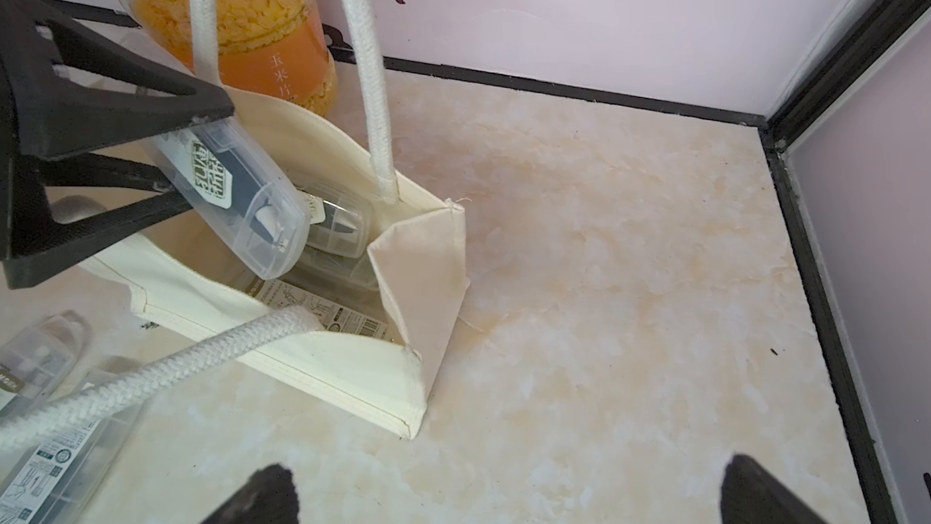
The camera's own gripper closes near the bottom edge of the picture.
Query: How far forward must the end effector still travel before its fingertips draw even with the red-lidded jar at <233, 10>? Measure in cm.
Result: Moving straight along its axis, the tool tip reaches the level of the red-lidded jar at <233, 10> after 29.2 cm.
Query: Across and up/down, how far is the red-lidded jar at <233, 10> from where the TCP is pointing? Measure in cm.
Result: In the plane normal to the approach direction, the tool must move to align with the red-lidded jar at <233, 10> by 20.2 cm to the left and 8.0 cm up.
